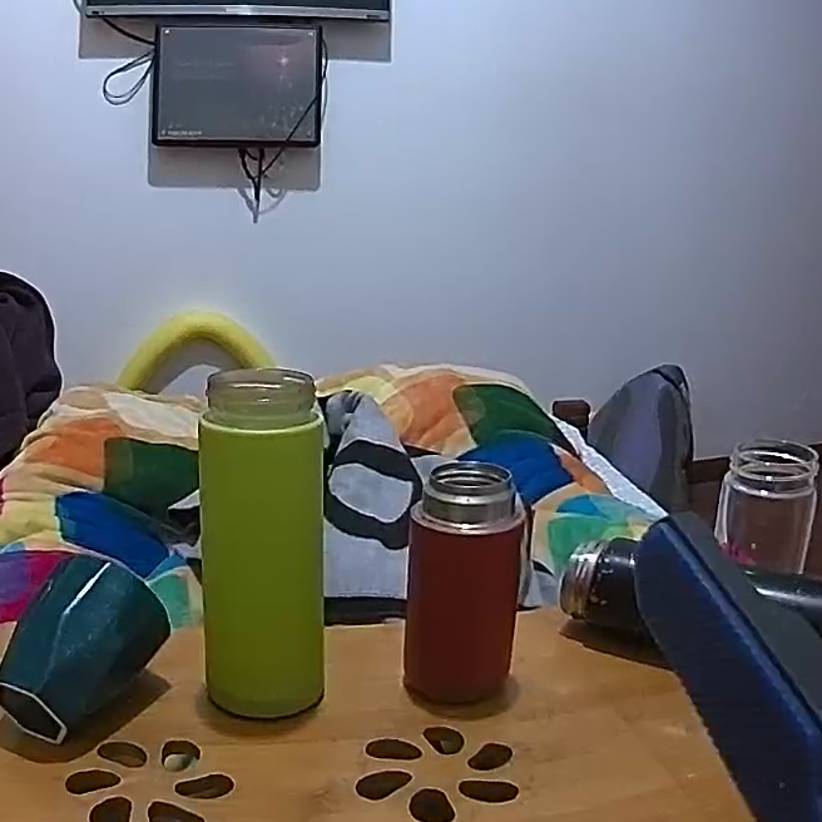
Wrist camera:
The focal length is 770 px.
If a flashlight at the red thermos cup seen at [468, 529] were aimed straight at the dark teal cup seen at [92, 630], which way across the photo would its beam point, left or right?
Left.
Which piece, right or left, would the dark teal cup seen at [92, 630] land in if the picture were sliced top to bottom at a point between the red thermos cup seen at [468, 529] and the dark teal cup seen at [92, 630]?
Left.
If the tall green bottle seen at [258, 427] had to be moved to sit on the centre marker, should it go right or left?
Right.
